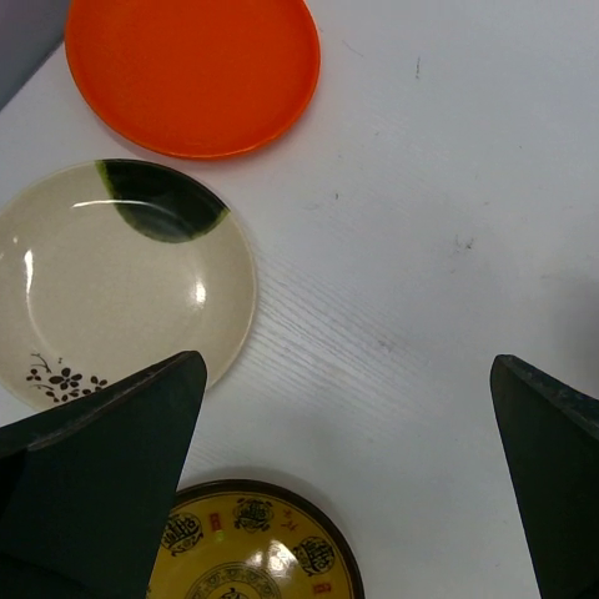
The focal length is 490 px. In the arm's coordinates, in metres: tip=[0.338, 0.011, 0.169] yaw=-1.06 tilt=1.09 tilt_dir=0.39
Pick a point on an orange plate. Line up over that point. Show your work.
Orange plate: at (194, 69)
Going straight down, the gripper lands at: (300, 382)
Offset right in the image ~ -0.074 m
Offset up in the image ~ 0.196 m
Image right, in the arm's axes = (cos(yaw), sin(yaw)) = (cos(-1.06), sin(-1.06)) = (0.489, -0.872)
Image up, in the arm's axes = (-sin(yaw), cos(yaw)) = (0.872, 0.489)
Move = offset right * image right + offset up * image up = -0.074 * (0.489, -0.872) + 0.196 * (0.872, 0.489) = (0.135, 0.160) m
Target = tip + move = (0.338, 0.011) + (0.135, 0.160) = (0.473, 0.171) m
Length of the move = sqrt(0.135**2 + 0.160**2) = 0.209 m
Lined up before moving (within 0.02 m)? 0.209 >= 0.02, so no
